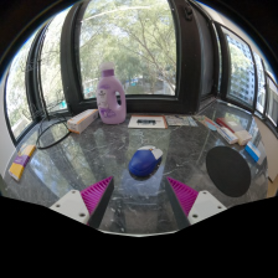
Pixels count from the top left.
Operator: Judging by the image, how wide do you think the blue mouse at [144, 161] is? No need to be exact.
Robot: A gripper closing on the blue mouse at [144, 161] needs an opening of about 6 cm.
Operator: Measure the straight-line distance from the blue mouse at [144, 161] to the round black disc at [228, 171]. No need to be exact.
Robot: As the crow flies, the blue mouse at [144, 161] to the round black disc at [228, 171] is 27 cm.
